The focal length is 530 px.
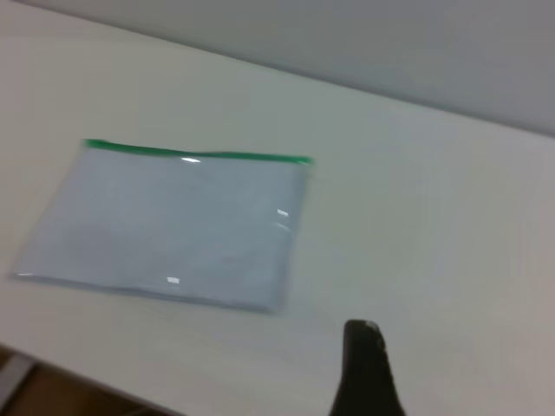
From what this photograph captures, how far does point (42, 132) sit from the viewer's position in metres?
0.736

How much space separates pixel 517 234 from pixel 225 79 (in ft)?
1.536

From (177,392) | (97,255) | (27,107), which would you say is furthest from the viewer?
(27,107)

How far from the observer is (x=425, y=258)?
615 millimetres

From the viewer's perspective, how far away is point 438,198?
672mm

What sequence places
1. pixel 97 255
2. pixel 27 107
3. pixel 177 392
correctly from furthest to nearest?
pixel 27 107 > pixel 97 255 > pixel 177 392

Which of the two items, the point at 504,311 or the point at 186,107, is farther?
the point at 186,107

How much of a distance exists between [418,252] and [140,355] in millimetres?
331

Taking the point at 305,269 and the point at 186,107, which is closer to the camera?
the point at 305,269

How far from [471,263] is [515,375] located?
5.26 inches

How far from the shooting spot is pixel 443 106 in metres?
0.768

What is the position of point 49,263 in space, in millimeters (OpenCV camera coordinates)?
(-254, 58, 607)

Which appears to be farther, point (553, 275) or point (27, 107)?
point (27, 107)

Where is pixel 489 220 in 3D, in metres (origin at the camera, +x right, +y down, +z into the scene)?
(0.266, 0.010, 0.652)

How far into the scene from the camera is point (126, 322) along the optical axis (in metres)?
0.559

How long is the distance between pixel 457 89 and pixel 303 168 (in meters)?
0.245

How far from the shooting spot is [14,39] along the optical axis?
2.838 ft

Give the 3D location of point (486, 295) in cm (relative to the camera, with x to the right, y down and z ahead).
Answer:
(23.5, 9.2, 58.7)

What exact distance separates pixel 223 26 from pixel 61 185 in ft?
1.137

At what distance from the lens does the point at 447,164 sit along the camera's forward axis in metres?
0.711

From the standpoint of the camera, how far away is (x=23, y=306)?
572 millimetres

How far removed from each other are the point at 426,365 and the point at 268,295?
0.581 feet

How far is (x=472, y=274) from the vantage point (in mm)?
603
